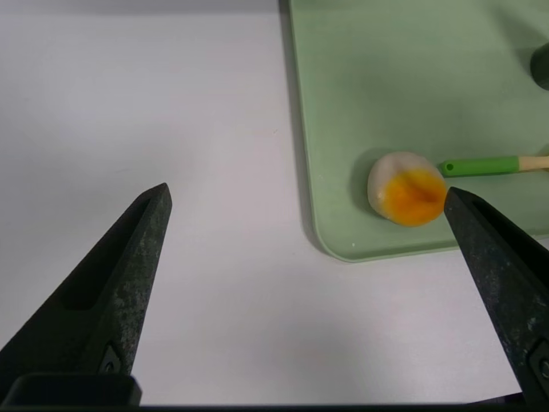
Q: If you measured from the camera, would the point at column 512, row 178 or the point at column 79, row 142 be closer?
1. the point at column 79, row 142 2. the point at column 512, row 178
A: 1
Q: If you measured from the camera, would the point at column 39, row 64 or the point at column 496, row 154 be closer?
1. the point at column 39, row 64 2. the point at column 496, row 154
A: 1
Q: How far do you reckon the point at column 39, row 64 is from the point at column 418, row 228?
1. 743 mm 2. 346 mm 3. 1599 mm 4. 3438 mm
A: 2
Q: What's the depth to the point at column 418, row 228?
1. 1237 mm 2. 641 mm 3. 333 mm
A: 3
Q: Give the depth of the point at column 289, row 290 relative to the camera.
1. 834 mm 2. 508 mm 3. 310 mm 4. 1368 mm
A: 3
